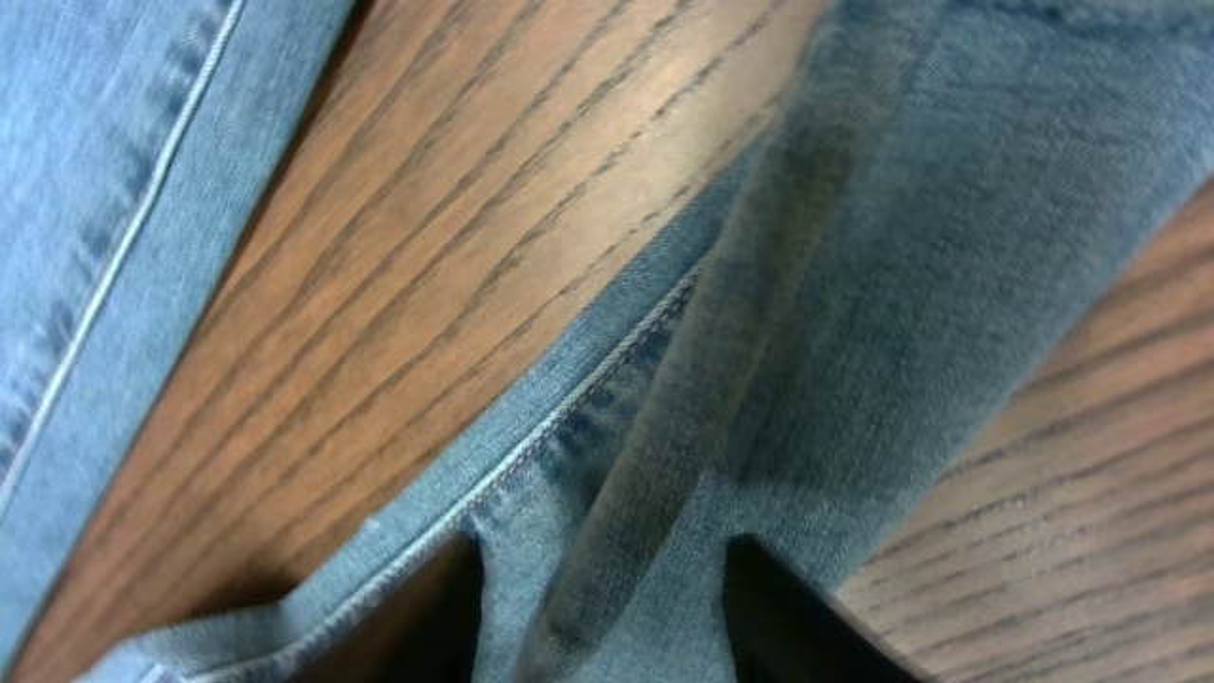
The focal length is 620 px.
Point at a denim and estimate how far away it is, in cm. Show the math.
Location: (755, 399)
Opposite edges: (605, 291), (853, 568)
Size in pixels = √((853 - 605)² + (568 - 291)²) = 372 px
Real size ≈ 7.2 cm
Distance from the camera = focal length × real size / size in pixels = 620 × 7.2 / 372 = 12.0 cm
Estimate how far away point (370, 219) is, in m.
0.131
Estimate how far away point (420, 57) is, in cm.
12.0
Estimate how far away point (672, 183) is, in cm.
11.4
